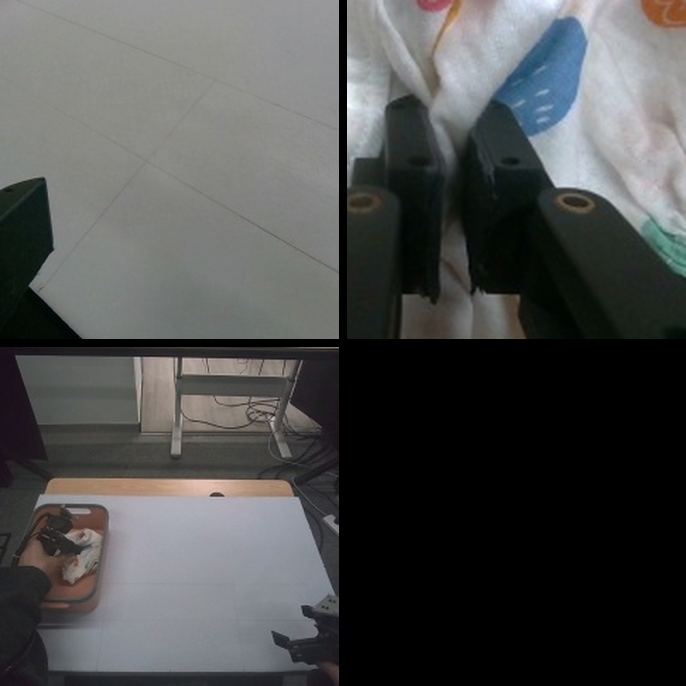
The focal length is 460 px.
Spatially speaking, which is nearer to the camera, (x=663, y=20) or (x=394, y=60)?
(x=394, y=60)

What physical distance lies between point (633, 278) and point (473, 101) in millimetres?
52

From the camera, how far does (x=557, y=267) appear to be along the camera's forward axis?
7.5 cm

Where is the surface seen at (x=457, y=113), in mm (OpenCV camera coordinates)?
(-13, -12, 101)

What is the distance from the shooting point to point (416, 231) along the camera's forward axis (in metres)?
0.083

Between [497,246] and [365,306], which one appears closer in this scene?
[365,306]

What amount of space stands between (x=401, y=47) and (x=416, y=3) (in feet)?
0.033

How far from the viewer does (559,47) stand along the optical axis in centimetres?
11.5

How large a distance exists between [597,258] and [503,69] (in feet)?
0.165

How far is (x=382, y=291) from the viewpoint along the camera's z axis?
0.191ft

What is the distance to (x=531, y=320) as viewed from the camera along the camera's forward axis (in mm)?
87

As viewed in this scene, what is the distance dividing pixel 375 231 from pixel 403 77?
4.3cm

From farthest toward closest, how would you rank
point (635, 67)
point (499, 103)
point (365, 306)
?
point (635, 67), point (499, 103), point (365, 306)

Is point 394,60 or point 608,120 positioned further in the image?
point 608,120

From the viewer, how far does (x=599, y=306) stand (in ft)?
0.207

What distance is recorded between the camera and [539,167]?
0.287ft

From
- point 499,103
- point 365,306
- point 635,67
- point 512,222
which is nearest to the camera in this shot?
point 365,306

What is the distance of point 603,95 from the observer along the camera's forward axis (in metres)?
0.125

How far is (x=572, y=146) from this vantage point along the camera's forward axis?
0.119 m

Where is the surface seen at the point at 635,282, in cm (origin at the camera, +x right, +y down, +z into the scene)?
(1.6, 1.5, 6.7)

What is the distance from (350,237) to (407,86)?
0.148ft

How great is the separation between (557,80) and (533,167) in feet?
0.113

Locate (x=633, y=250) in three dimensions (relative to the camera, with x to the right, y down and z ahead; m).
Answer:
(0.017, 0.012, 0.074)
